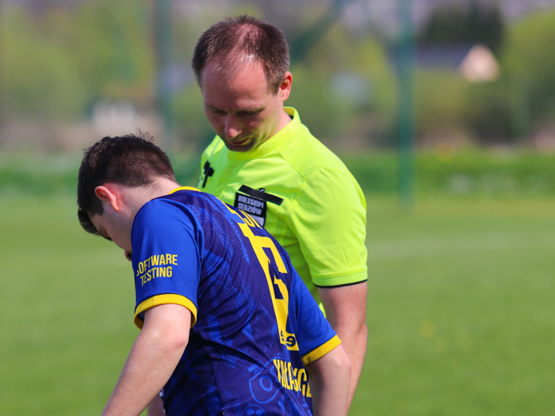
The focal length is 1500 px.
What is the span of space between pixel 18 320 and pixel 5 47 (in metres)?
24.8

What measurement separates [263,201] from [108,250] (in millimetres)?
21687

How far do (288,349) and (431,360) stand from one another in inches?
349

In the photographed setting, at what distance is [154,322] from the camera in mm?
3011

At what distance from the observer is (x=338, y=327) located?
4318mm

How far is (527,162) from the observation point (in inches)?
1747

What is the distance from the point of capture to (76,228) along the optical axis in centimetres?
3209

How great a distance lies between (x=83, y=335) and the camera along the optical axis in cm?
1410

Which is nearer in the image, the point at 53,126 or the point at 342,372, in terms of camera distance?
the point at 342,372

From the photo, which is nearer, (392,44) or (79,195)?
(79,195)

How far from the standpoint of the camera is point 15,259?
2320 centimetres

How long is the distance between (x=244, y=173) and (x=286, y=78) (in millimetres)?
416

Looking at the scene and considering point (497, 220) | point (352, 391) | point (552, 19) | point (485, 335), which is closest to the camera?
point (352, 391)

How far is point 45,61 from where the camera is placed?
38903mm

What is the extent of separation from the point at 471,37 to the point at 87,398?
4826cm

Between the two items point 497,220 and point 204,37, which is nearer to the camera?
point 204,37

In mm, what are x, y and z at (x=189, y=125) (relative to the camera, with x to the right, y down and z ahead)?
(-2036, -1916, 34734)

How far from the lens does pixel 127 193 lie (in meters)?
3.52

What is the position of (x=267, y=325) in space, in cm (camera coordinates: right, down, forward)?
(-2, 27, 342)

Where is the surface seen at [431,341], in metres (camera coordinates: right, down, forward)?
(1.41, 1.22, 13.66)

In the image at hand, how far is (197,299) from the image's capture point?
10.8ft

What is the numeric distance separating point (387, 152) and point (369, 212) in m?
2.24

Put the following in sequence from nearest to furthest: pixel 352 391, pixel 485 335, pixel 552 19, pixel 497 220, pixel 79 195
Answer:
pixel 79 195 < pixel 352 391 < pixel 485 335 < pixel 497 220 < pixel 552 19
